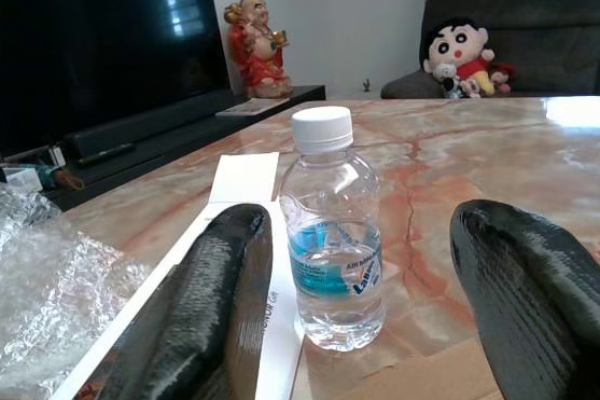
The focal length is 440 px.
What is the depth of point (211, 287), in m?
0.061
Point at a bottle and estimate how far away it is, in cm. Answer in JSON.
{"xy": [334, 261], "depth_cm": 22.9}
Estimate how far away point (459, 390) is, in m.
0.215
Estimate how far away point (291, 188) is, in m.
0.227
